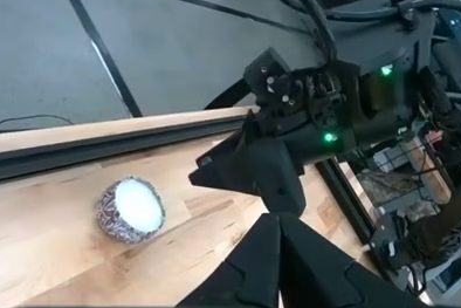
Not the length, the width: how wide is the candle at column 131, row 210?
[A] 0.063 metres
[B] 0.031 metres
A
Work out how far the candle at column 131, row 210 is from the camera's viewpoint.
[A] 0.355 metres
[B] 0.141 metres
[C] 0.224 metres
A
